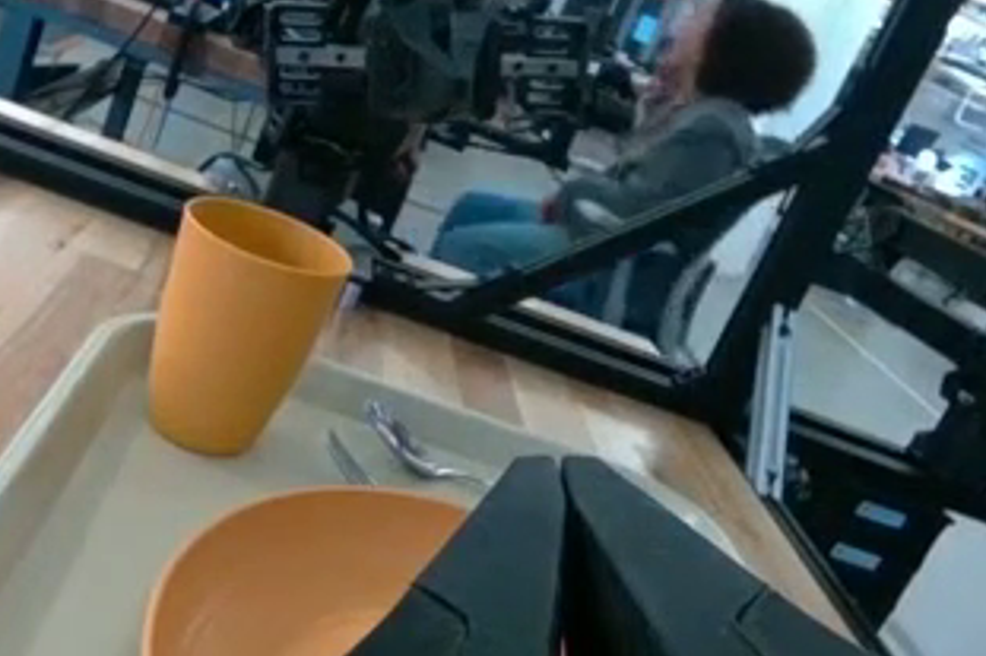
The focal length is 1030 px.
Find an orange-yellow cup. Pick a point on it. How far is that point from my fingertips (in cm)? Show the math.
Where the fingertips would meet: pixel (567, 507), depth ≈ 11.0 cm
Orange-yellow cup: pixel (258, 270), depth ≈ 42.7 cm
Ahead = object depth − fingertip depth = 42.7 − 11.0 = 31.7 cm
Right of the fingertips ≈ -9.9 cm
Down from the fingertips ≈ -4.3 cm
Distance = √(ahead² + right² + down²) = √(31.7² + (-9.9)² + (-4.3)²) = 33.5 cm
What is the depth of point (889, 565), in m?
0.896
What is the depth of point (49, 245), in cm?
62.1
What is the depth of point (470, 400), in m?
0.668
